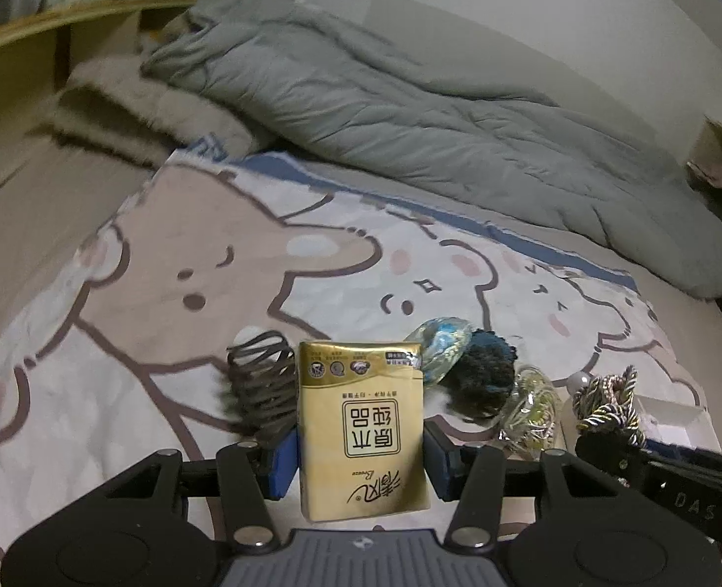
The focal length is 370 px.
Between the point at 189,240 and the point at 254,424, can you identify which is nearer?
the point at 254,424

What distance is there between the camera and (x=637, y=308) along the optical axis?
59.9 cm

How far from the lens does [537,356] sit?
43.5 cm

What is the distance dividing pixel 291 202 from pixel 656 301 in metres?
0.856

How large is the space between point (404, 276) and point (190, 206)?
12.05 inches

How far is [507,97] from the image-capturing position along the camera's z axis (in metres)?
0.951

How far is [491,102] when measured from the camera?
0.944 m

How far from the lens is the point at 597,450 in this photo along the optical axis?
0.514ft

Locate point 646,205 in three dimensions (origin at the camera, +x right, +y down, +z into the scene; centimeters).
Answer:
(87.6, -31.1, 87.0)

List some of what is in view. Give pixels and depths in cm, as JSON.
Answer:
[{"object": "dark blue scrunchie", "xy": [486, 378], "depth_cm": 31.8}, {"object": "bear-print blanket", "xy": [166, 289], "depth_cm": 36.3}, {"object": "gold tissue pack", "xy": [363, 427], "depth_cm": 12.7}]

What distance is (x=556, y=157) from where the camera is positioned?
2.598 ft

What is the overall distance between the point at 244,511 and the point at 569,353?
51.0 centimetres

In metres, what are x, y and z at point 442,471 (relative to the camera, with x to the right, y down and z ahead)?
(0.026, 0.055, 0.103)

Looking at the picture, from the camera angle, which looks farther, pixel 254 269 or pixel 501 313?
pixel 501 313

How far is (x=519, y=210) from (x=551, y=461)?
2.534ft

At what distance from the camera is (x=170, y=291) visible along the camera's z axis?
1.190 ft

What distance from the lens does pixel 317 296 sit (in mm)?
414

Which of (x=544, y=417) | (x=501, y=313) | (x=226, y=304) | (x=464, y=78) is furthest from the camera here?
(x=464, y=78)
